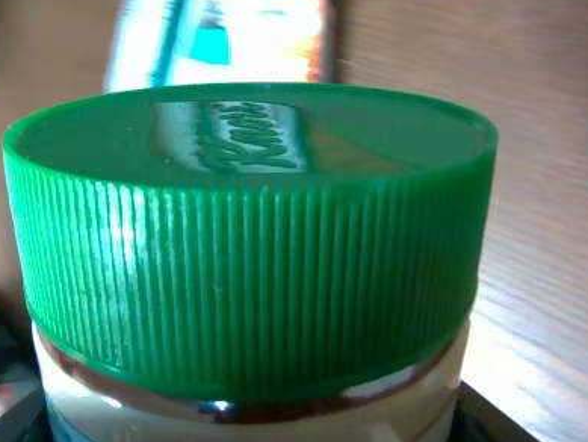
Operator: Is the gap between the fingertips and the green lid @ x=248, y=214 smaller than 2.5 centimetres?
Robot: no
